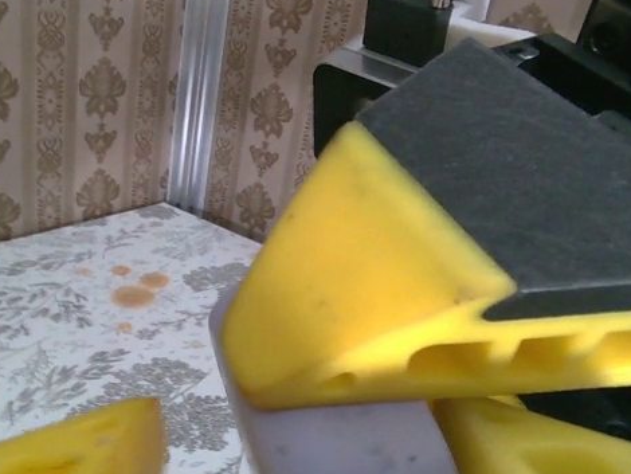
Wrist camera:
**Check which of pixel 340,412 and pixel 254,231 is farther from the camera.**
pixel 254,231

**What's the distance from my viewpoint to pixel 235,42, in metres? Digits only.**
0.692

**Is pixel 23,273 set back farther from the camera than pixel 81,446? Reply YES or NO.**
YES

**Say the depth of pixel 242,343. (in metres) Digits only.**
0.075

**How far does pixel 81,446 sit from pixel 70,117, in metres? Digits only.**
0.594

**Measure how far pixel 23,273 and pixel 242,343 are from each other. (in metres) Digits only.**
0.500

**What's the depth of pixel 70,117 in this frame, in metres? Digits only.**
0.583

